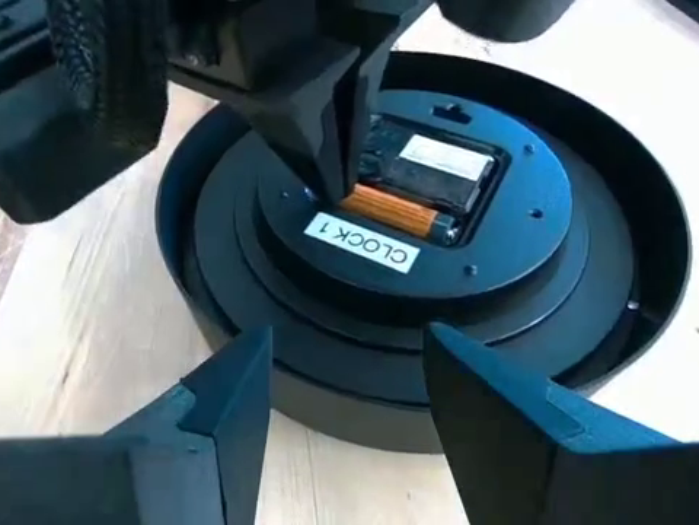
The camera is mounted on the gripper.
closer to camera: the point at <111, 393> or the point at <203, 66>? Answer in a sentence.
The closer one is the point at <203, 66>.

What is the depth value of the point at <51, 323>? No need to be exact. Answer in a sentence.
The point at <51, 323> sits about 19 cm away.

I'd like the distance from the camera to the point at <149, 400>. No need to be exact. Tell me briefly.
About 17 cm.

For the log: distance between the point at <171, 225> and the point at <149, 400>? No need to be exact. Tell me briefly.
About 7 cm, straight-line.

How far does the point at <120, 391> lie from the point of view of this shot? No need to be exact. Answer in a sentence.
The depth is 17 cm.

